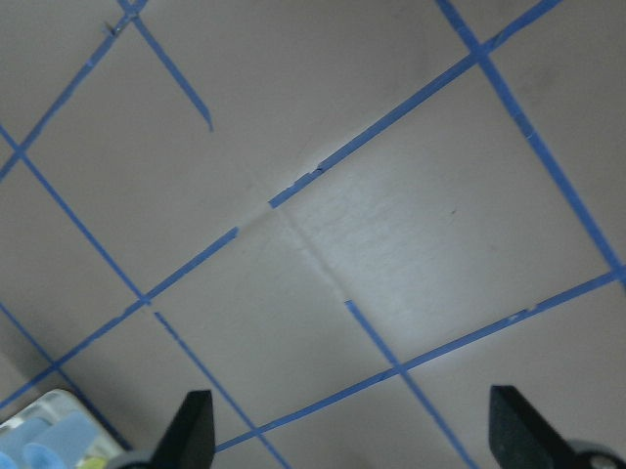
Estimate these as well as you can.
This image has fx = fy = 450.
**Camera-to-spot at (423, 108) range? Tell me briefly.**
The depth at the spot at (423, 108) is 16.4 inches.

**Please report the distance between the lens and the spot at (493, 269). Tell me briefly.**
The spot at (493, 269) sits 18.2 inches from the camera.

**Estimate depth: the spot at (401, 134). Tell me briefly.**
The spot at (401, 134) is at a depth of 17.1 inches.

**depth from camera for the spot at (321, 401)
Answer in a sentence.**
From where the picture was taken, the spot at (321, 401) is about 22.5 inches away.

**Quick one: the spot at (312, 322) or the spot at (556, 233), which is farther out from the camera? Answer in a sentence.**
Depth comparison of the spot at (556, 233) and the spot at (312, 322): the farther is the spot at (312, 322).

